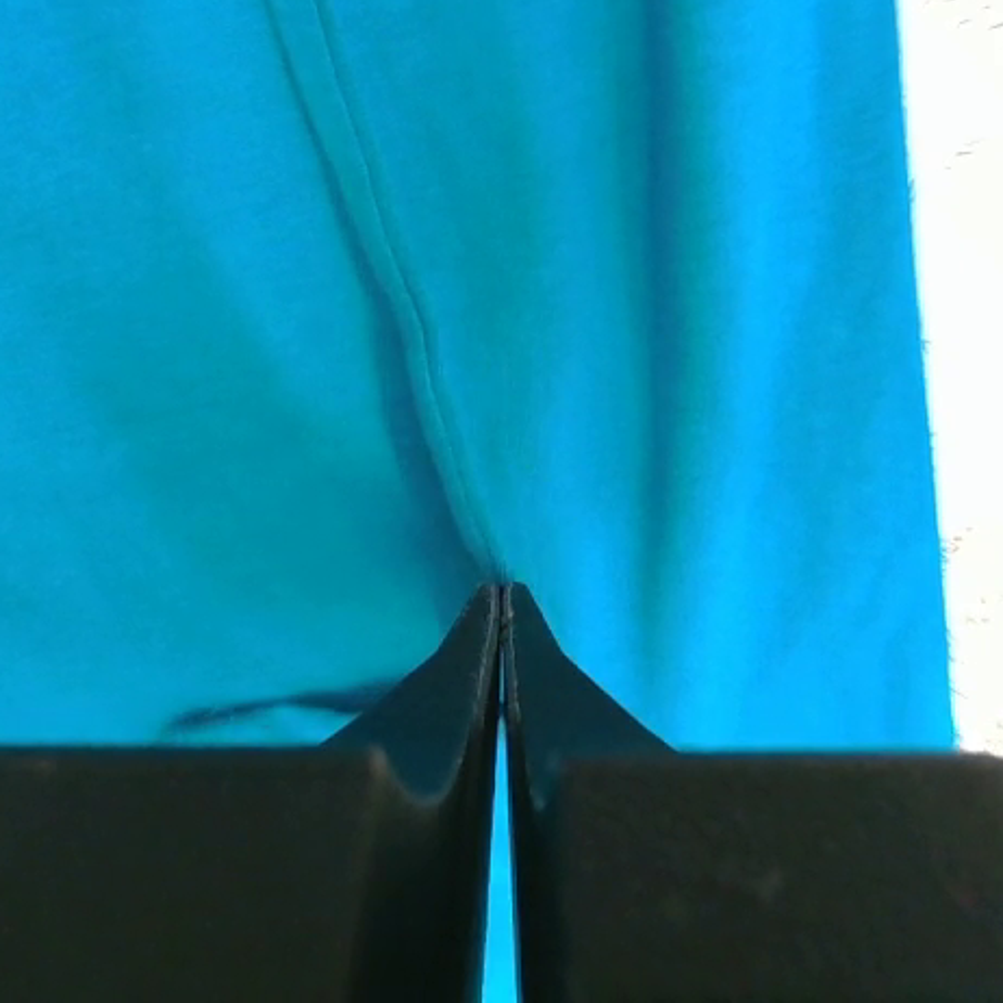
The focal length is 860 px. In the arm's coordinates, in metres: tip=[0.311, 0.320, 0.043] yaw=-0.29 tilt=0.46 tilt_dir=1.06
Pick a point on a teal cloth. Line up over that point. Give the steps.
Teal cloth: at (274, 302)
Spot straight below the gripper: (489, 538)
Offset right in the picture ≈ -0.036 m
Offset up in the picture ≈ 0.048 m
Picture right, in the arm's axes = (cos(yaw), sin(yaw)) = (cos(-0.29), sin(-0.29)) = (0.958, -0.286)
Picture up, in the arm's axes = (-sin(yaw), cos(yaw)) = (0.286, 0.958)
Move = offset right × picture right + offset up × picture up = -0.036 × (0.958, -0.286) + 0.048 × (0.286, 0.958) = (-0.021, 0.056) m
Target = tip + move = (0.311, 0.320) + (-0.021, 0.056) = (0.290, 0.376) m
Distance to move = √((-0.021)² + 0.056²) = 0.060 m
Lined up before moving (within 0.02 m)? 0.060 ≥ 0.02, so no
